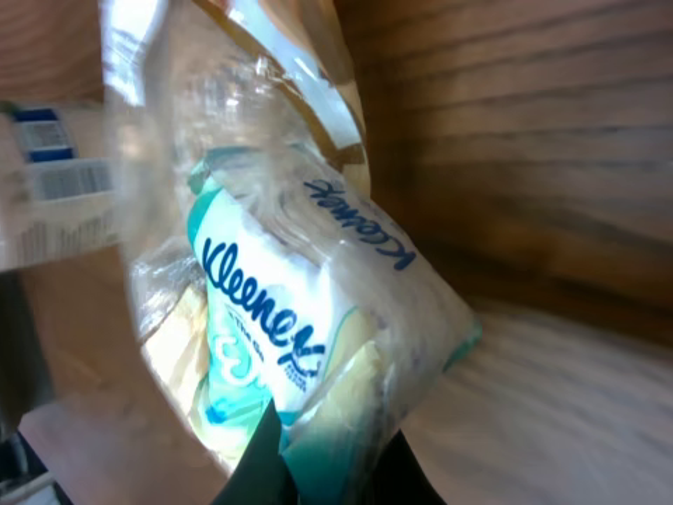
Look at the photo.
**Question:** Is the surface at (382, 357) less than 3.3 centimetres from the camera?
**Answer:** no

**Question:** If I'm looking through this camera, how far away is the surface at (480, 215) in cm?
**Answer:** roughly 10.4 centimetres

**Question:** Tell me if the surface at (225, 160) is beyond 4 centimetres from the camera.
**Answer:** yes

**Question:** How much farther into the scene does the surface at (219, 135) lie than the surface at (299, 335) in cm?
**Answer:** roughly 3.5 centimetres

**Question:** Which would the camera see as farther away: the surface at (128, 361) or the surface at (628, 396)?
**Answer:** the surface at (128, 361)

